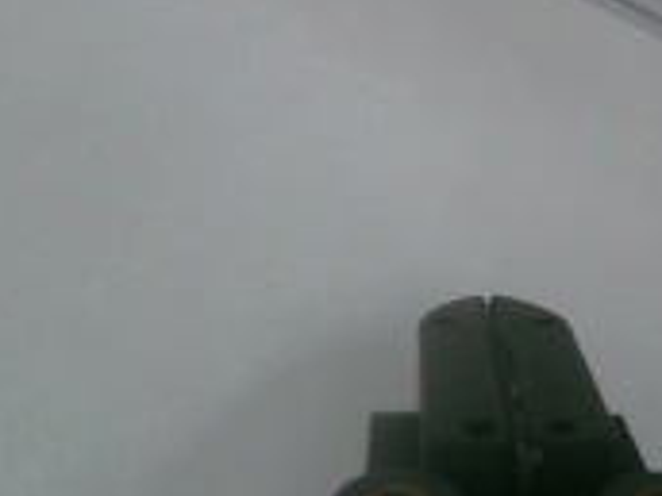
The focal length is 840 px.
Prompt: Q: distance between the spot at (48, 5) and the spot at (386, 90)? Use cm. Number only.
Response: 5.4

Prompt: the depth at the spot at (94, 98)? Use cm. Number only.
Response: 12.9

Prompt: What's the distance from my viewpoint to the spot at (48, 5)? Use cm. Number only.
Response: 13.7

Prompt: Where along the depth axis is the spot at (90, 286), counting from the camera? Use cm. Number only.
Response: 11.5

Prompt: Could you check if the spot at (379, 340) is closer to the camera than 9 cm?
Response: No.

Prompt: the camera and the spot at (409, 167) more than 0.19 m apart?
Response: No.

